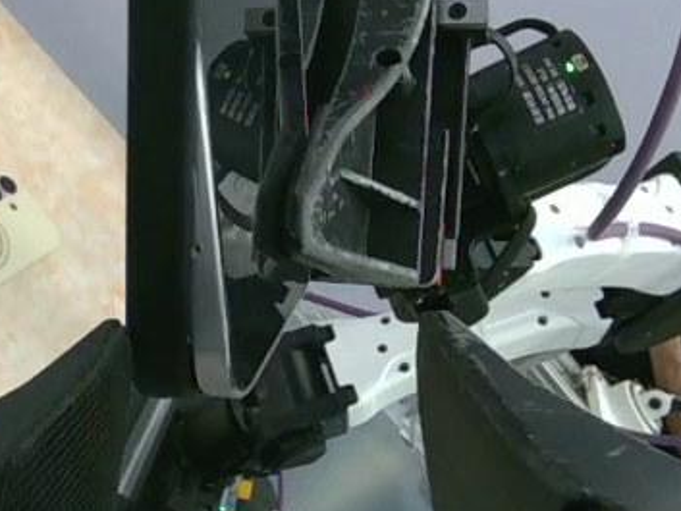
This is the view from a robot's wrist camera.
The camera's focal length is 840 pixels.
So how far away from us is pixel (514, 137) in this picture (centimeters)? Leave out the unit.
33.4
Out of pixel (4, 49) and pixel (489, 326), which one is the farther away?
pixel (4, 49)
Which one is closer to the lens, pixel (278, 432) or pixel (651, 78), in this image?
pixel (278, 432)
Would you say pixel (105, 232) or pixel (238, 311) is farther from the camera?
pixel (105, 232)
